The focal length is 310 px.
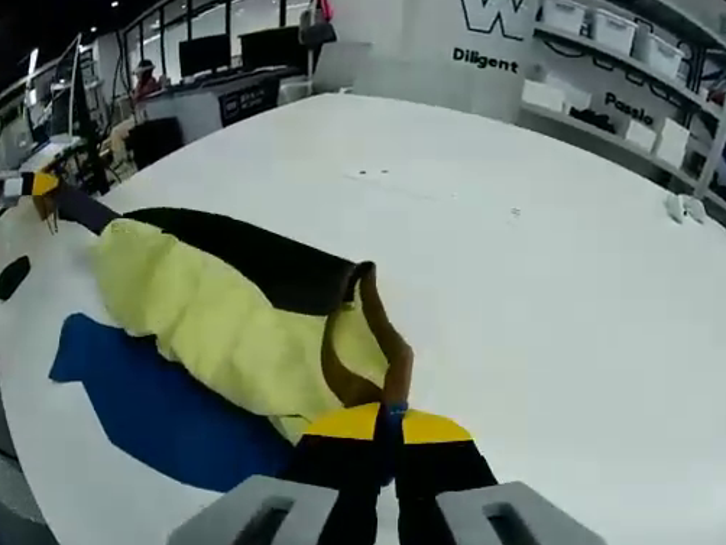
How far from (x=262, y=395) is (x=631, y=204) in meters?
0.711

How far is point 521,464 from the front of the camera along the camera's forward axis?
152mm

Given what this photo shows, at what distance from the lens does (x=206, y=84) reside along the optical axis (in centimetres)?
167.3

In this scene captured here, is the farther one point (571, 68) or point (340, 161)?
point (571, 68)

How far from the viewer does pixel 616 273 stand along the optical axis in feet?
0.942

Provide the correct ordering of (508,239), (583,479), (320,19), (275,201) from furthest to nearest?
(320,19) → (275,201) → (508,239) → (583,479)

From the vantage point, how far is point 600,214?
0.394 m

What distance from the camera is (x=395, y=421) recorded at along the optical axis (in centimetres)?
9.9

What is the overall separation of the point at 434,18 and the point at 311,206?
2461mm

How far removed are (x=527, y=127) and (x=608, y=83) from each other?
2.841 ft

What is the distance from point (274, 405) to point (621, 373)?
28.4cm

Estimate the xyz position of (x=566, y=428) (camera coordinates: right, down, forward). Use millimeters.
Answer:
(146, 116, 165)

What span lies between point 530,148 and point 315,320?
2.182ft

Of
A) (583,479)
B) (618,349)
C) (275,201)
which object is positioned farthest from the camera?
(275,201)

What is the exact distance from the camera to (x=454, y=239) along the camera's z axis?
32.6 cm

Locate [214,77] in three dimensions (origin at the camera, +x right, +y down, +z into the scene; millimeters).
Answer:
(-1241, -1574, 1901)

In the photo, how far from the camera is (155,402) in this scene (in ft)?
0.571

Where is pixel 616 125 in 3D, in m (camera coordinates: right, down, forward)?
(1.742, -1.031, 1.380)

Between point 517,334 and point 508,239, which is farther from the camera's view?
point 508,239

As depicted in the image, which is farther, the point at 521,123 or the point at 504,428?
the point at 521,123

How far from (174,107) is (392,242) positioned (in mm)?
2470

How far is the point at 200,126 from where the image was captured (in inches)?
72.06

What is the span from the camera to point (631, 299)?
254mm
